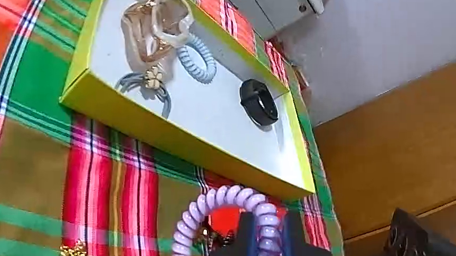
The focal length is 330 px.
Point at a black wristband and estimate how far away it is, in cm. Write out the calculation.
Location: (256, 99)
Edge pixels: (246, 80), (269, 125)
Apparent size = sqrt((269 - 246)^2 + (125 - 80)^2) = 51 px
True size: about 5.8 cm
Depth = focal length * true size / apparent size = 330 * 5.8 / 51 = 37.5 cm
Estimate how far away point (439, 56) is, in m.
1.439
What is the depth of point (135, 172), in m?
0.194
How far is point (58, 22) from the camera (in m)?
0.177
